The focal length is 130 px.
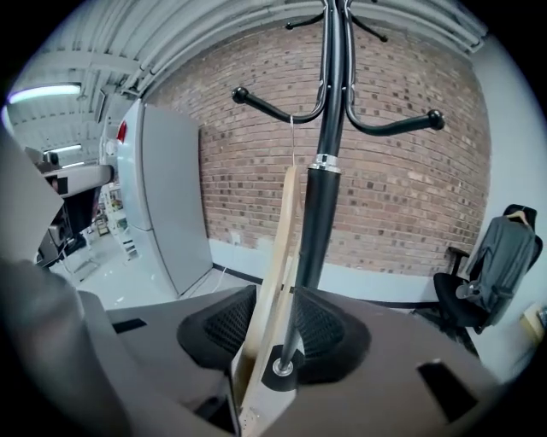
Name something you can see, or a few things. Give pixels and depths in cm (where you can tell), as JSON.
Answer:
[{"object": "wooden clothes hanger", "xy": [276, 256]}, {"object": "thin wire hook", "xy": [292, 140]}, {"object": "black pole", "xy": [324, 222], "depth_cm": 18.3}]

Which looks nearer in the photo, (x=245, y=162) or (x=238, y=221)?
(x=245, y=162)

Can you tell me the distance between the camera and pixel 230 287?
1144 millimetres

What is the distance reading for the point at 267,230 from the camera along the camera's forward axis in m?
1.04

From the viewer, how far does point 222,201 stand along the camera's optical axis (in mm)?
1097

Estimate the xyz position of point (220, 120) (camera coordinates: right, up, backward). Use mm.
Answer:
(-435, 830, -851)

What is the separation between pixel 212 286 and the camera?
3.691ft

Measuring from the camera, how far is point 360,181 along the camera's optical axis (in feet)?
2.29

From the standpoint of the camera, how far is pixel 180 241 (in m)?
0.94

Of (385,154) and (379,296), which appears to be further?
(379,296)

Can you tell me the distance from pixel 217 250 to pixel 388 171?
1606mm

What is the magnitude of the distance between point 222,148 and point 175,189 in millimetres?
496

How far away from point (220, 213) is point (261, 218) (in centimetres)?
42.6

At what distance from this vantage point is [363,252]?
0.82 meters

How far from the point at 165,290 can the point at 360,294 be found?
174.6cm

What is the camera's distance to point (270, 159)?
2.755ft

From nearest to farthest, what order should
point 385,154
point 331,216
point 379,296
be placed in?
1. point 331,216
2. point 385,154
3. point 379,296

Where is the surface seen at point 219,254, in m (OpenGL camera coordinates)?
(-0.593, -0.352, -1.310)
